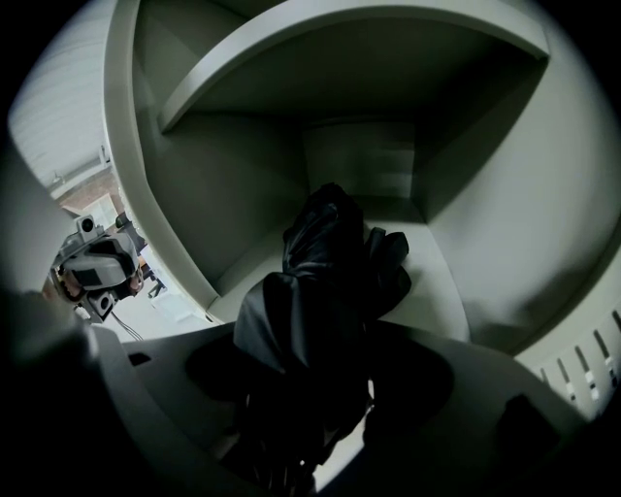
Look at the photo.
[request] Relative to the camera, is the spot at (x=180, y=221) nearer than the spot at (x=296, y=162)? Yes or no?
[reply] Yes
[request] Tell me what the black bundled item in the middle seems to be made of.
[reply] Thin black fabric
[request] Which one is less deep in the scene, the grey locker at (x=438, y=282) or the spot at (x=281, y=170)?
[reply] The grey locker at (x=438, y=282)
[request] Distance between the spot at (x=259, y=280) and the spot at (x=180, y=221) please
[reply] Around 11.2 cm
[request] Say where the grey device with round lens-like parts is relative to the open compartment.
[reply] To the left of it
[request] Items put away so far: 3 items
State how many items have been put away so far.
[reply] So far, 3 items have been put away.
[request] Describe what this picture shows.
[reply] A wide-angle view looks into an open grey compartment with a shelf, with a bundled black item in front and a grey device off to the left.
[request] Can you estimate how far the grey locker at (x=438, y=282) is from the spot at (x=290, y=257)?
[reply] Around 15.7 cm
